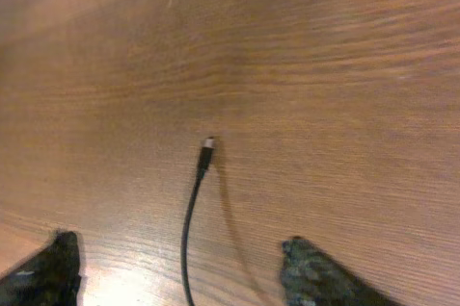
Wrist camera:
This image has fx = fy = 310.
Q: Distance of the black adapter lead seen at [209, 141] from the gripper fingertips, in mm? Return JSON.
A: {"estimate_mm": 159}
